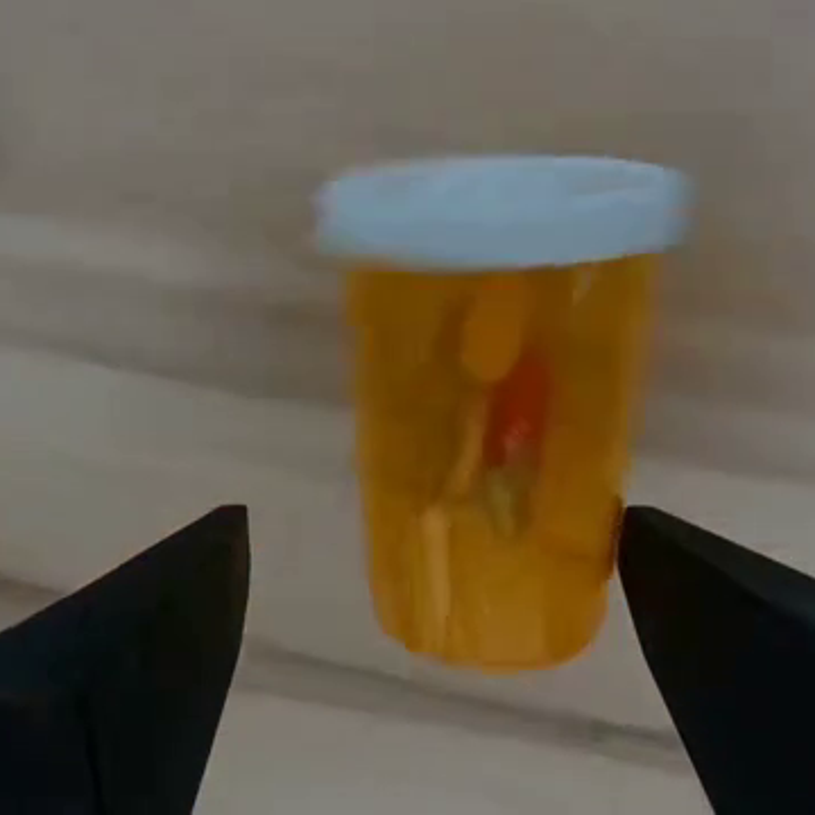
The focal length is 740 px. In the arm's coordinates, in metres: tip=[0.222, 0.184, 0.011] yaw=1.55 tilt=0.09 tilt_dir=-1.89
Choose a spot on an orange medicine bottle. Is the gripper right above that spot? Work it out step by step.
Orange medicine bottle: pixel (499, 431)
Spot straight below the gripper: (446, 529)
Gap right in the picture ≈ 0.008 m
Gap up in the picture ≈ 0.016 m
Picture right, in the arm's axes = (cos(yaw), sin(yaw)) = (cos(1.55), sin(1.55)) = (0.021, 1.000)
Picture up, in the arm's axes = (-sin(yaw), cos(yaw)) = (-1.000, 0.021)
Move = gap right × picture right + gap up × picture up = 0.008 × (0.021, 1.000) + 0.016 × (-1.000, 0.021) = (-0.016, 0.008) m
Target = tip + move = (0.222, 0.184) + (-0.016, 0.008) = (0.206, 0.192) m
Distance to move = √((-0.016)² + 0.008²) = 0.018 m
Lined up (within 0.02 m)? 0.018 < 0.02, so yes
